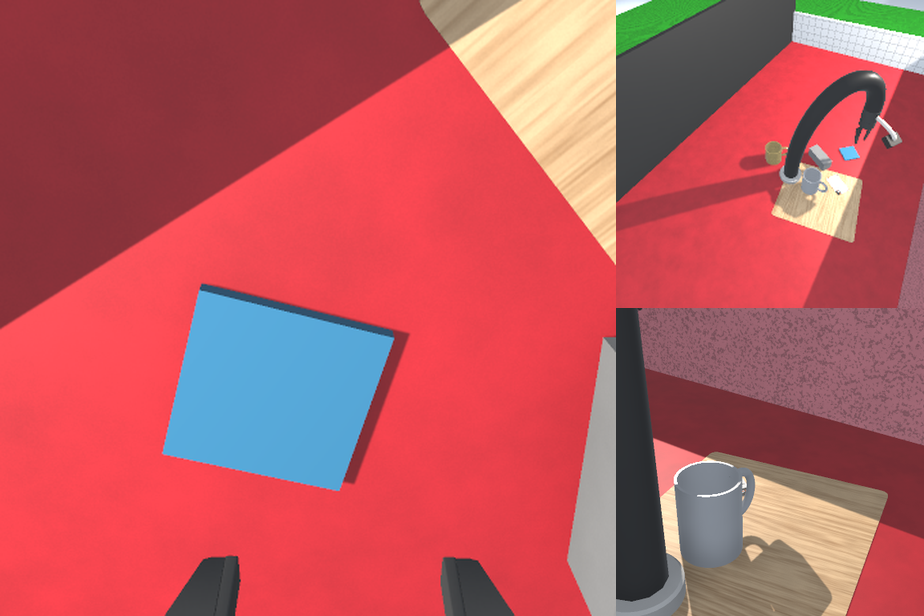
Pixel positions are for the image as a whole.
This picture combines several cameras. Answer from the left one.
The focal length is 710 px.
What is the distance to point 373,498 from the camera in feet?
0.925

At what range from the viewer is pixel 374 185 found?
0.229 meters

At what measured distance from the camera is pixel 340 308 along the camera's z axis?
0.248m

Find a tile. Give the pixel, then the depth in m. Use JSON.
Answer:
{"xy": [273, 387], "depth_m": 0.254}

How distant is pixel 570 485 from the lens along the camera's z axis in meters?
0.279

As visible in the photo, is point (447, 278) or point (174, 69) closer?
point (174, 69)

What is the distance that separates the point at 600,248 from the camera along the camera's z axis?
238mm

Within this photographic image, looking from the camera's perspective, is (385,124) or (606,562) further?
(606,562)

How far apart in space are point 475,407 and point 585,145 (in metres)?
0.102

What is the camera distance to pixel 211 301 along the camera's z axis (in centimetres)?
24.0

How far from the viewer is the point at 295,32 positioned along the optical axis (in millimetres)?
211

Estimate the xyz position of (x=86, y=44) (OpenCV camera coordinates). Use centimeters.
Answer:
(-6.5, -7.8, 21.2)

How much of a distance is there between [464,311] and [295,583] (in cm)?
14.1

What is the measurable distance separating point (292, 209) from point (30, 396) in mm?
120

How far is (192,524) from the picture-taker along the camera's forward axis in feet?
0.943

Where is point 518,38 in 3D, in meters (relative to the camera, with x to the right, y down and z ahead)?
(0.063, -0.081, 0.210)

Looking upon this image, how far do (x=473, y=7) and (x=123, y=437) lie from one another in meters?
0.192
